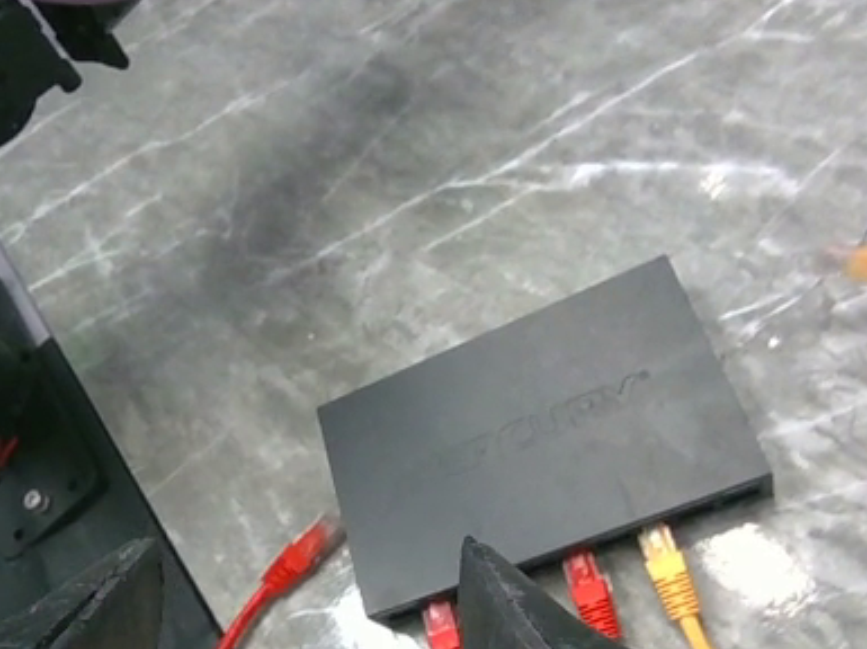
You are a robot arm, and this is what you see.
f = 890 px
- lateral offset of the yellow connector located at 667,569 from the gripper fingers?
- Right 12.2 cm.
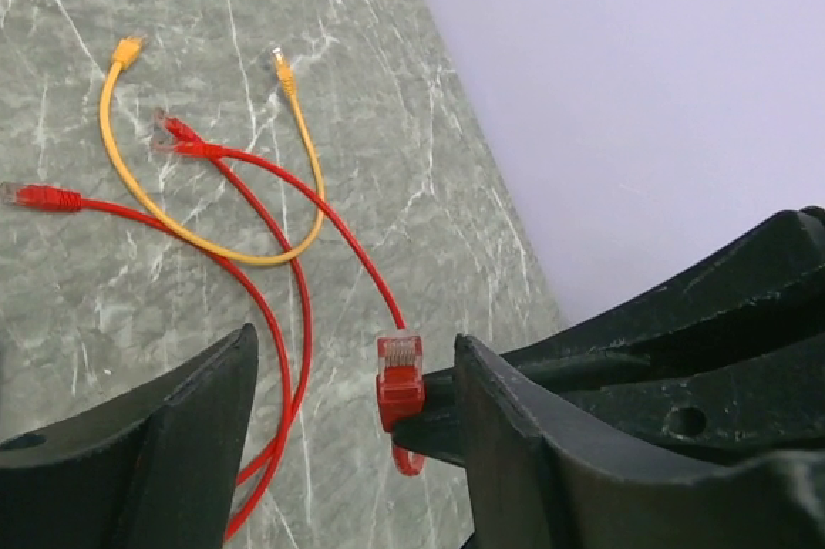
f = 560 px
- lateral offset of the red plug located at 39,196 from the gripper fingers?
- Left 19.3 cm.
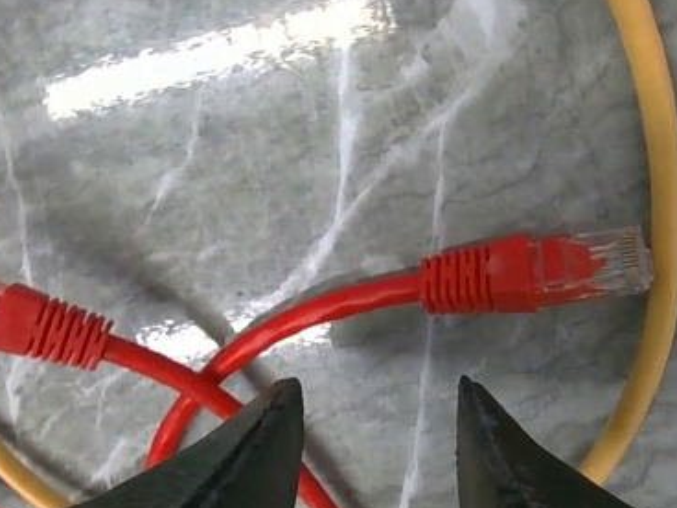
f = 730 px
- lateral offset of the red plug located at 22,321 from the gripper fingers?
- Left 7.3 cm.
